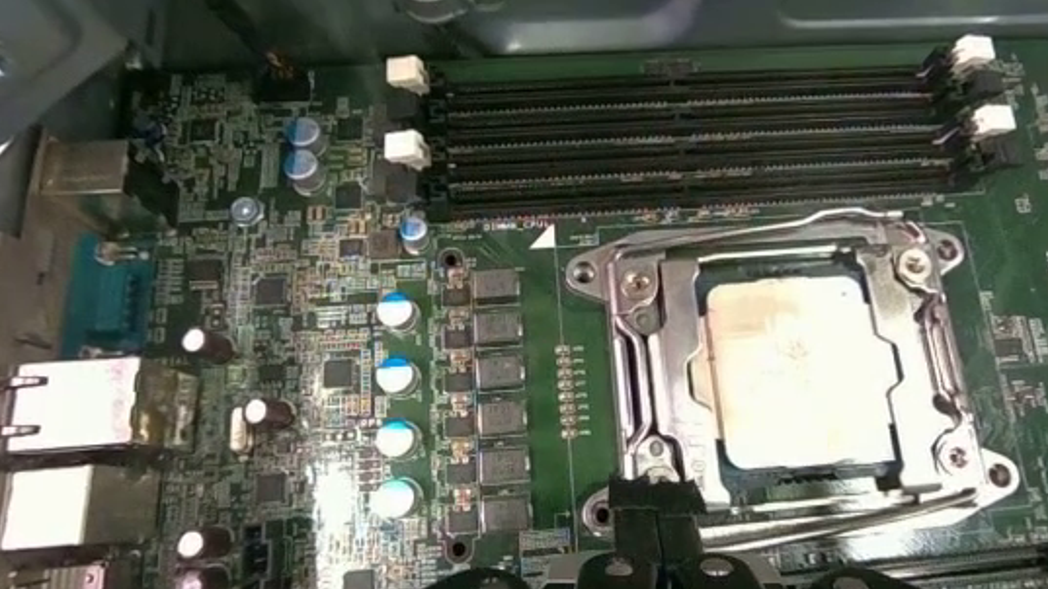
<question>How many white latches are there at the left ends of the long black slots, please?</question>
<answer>Two white latches.</answer>
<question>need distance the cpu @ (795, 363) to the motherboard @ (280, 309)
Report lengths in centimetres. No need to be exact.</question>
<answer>12 cm</answer>
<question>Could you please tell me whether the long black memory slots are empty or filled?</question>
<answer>The memory slots are empty.</answer>
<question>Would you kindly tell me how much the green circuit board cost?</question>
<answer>I'm sorry, but the photo can't tell me what the circuit board cost.</answer>
